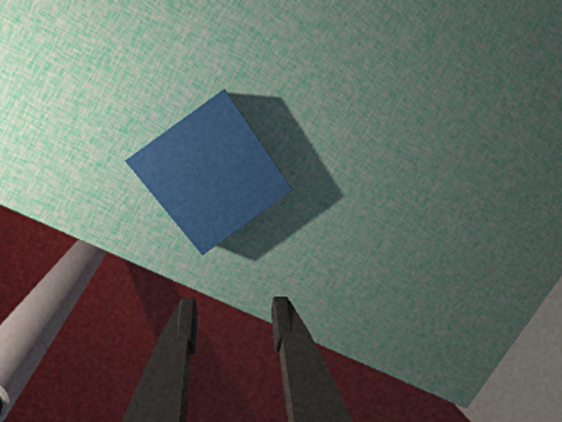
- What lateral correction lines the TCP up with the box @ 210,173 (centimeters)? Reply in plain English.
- The sideways correction needed to align the end effector with the box @ 210,173 is 2.7 centimeters left.
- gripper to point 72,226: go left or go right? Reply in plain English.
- The side of the gripper that point 72,226 is on is the left.
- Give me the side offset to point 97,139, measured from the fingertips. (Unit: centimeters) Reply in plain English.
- The left-right offset of point 97,139 with respect to the end effector is 17.3 centimeters left.
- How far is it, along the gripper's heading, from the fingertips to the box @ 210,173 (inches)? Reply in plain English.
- The box @ 210,173 lies ahead of the gripper tips, along the gripper axis, by 9.0 inches.
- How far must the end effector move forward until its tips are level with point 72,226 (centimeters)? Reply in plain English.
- The approach depth from the fingertips to point 72,226 is about 21.5 centimeters.
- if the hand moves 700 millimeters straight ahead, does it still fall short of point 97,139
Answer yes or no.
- no
